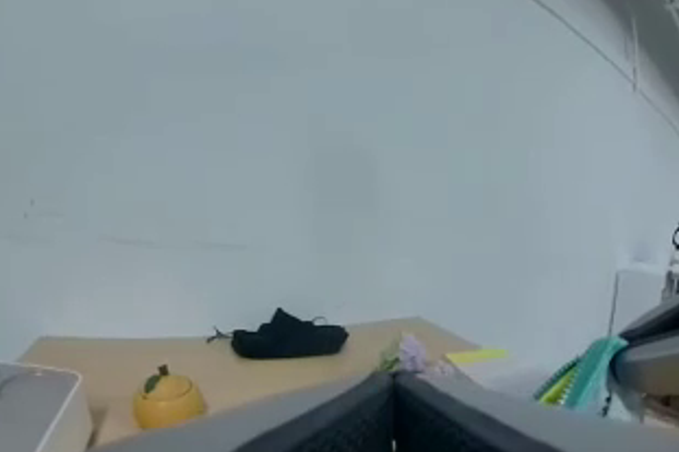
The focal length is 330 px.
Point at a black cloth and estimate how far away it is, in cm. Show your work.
Location: (291, 337)
Endpoints: (232, 334), (348, 334)
Size in the image = 348 - 232 = 116 px
Physical size ≈ 26.2 cm
Distance = focal length × physical size / size in the image = 330 × 26.2 / 116 = 74.5 cm
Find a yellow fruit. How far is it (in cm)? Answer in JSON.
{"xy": [169, 398], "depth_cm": 35.2}
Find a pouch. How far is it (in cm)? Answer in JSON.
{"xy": [586, 372], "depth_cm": 14.7}
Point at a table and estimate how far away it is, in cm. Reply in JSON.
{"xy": [94, 363], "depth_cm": 46.4}
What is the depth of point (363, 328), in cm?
87.1
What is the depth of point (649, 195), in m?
2.17
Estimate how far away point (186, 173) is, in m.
0.66
